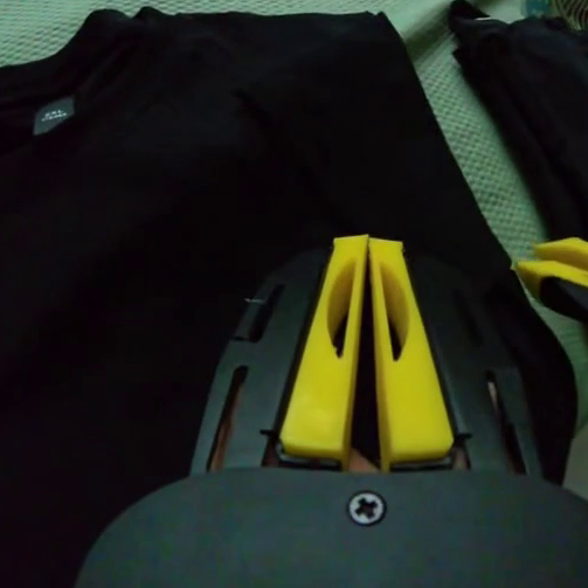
Operator: Range to pixel 128,303? (Unit: centimetres) Round it. Format: JSON
Robot: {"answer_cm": 21}
Operator: Camera distance of pixel 115,479? (Unit: centimetres) Round it. Format: JSON
Robot: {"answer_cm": 19}
Operator: Where along the depth axis is pixel 395,22, counting from the camera? (Unit: centimetres) Round it. Format: JSON
Robot: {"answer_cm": 32}
Operator: which is deeper pixel 506,226 or pixel 181,146
Format: JSON
Robot: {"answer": "pixel 506,226"}
Operator: Tell me how far into the scene pixel 578,403 sits, measured from the camera. (Unit: centimetres) Round it. Format: JSON
Robot: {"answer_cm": 28}
Operator: Distance, pixel 395,22 to pixel 398,64? (Unit: centimetres) Round it. Format: JSON
Robot: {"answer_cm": 11}
Operator: distance camera pixel 398,64
(Unit: centimetres) Round it. Format: JSON
Robot: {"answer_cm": 29}
Operator: Taking depth into account, what's the distance between pixel 181,146 and pixel 115,479? (Unit: centimetres) Round it. Format: JSON
Robot: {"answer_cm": 24}
